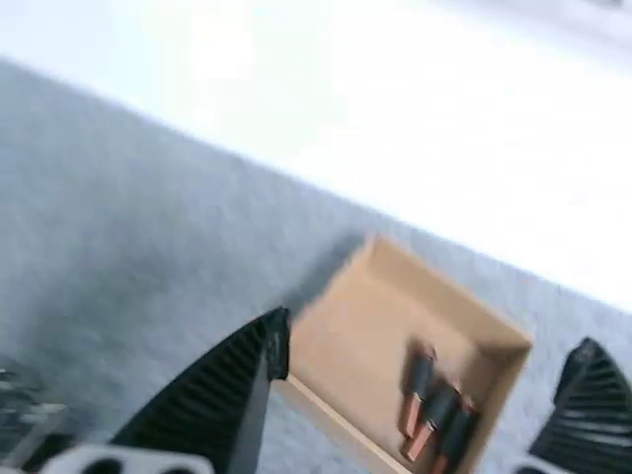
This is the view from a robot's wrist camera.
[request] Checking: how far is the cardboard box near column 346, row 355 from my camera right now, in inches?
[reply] About 15.1 inches
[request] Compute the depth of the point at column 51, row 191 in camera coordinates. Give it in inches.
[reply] About 17.3 inches
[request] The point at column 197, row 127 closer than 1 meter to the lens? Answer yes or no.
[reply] Yes
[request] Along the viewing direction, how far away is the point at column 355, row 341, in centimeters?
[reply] About 39.2 centimeters
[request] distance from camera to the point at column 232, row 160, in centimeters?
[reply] About 49.5 centimeters
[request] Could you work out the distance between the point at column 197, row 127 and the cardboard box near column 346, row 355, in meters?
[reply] About 0.303 meters
